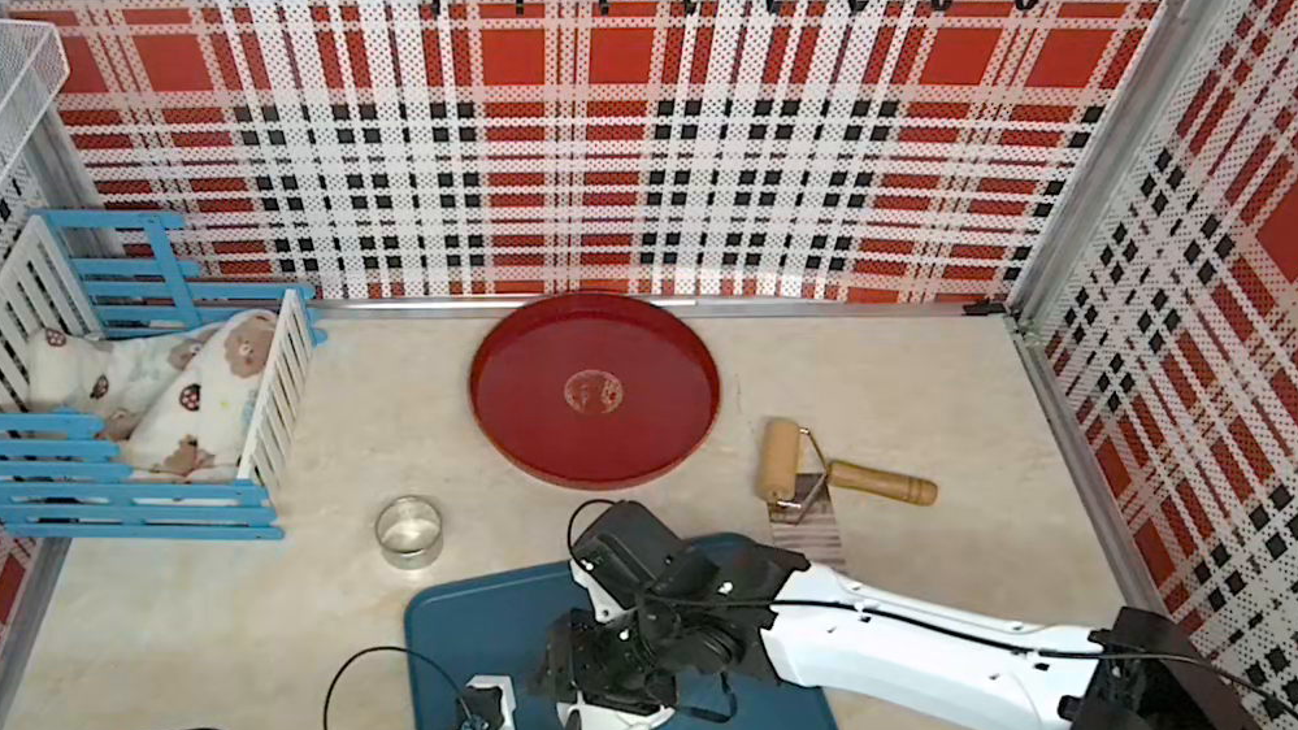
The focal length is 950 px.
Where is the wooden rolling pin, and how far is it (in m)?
(793, 469), 1.051 m
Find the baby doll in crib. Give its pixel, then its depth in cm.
(178, 403), 105.7 cm
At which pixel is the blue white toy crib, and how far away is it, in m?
(100, 385), 1.083 m
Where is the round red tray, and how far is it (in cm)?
(587, 392), 114.3 cm
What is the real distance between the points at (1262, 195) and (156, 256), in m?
1.123
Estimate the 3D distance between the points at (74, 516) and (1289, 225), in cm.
123.4
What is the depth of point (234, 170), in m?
1.136
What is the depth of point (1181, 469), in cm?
99.1
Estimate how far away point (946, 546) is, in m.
1.015
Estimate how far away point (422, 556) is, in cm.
99.3
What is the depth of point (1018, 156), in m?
1.115
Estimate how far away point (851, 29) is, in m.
0.993
